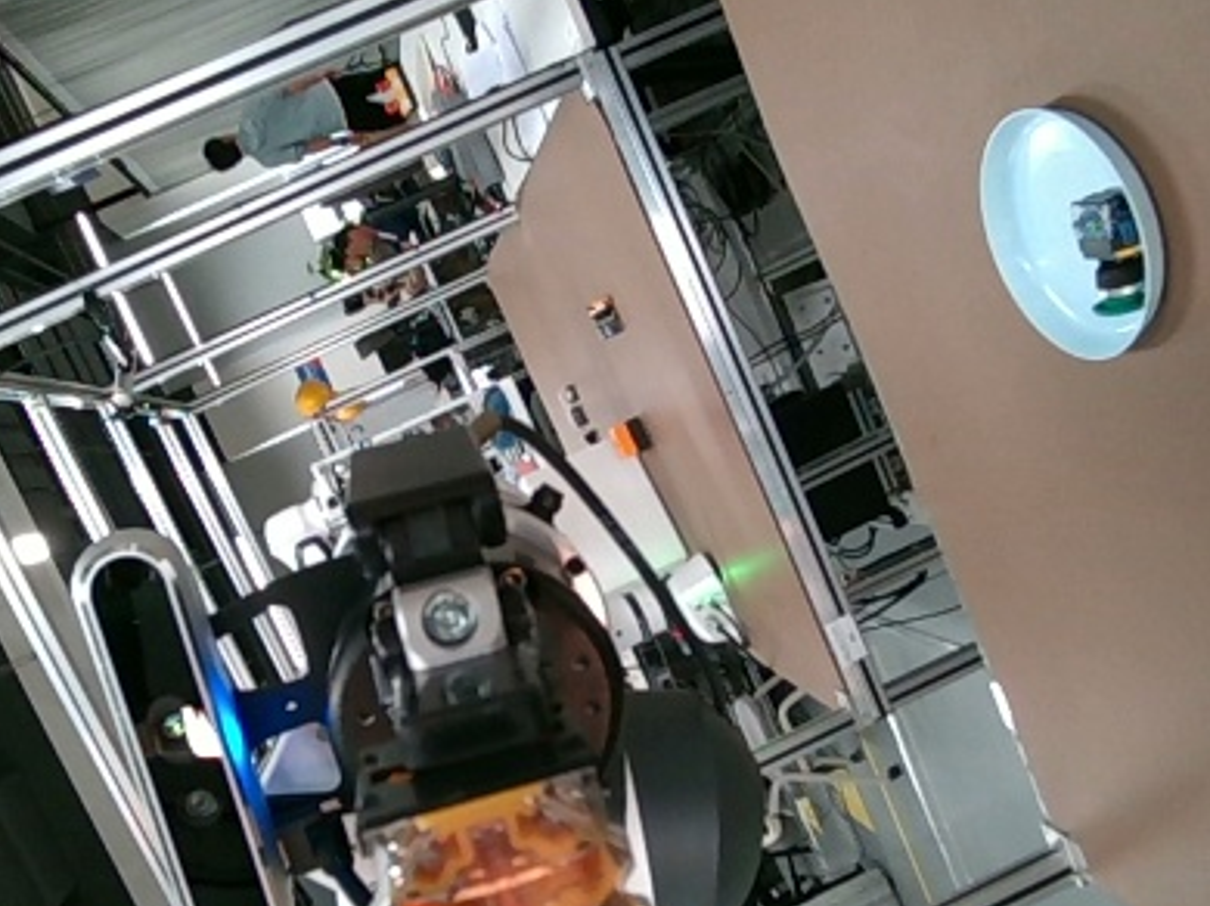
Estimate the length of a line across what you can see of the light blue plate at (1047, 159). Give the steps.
Actual size ≈ 17.7 cm
Edges: (1033, 109), (1114, 354)
Apparent size = √((1114 - 1033)² + (354 - 109)²) = 258 px
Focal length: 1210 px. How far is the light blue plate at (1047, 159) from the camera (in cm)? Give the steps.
Distance = focal length · actual size / apparent size = 1210 · 17.7 / 258 = 83.0 cm
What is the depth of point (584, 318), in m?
2.77
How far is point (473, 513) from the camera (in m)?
0.27
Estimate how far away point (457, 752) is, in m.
0.28
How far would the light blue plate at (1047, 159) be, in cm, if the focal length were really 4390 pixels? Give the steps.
Distance = focal length · actual size / apparent size = 4390 · 17.7 / 258 = 301.2 cm
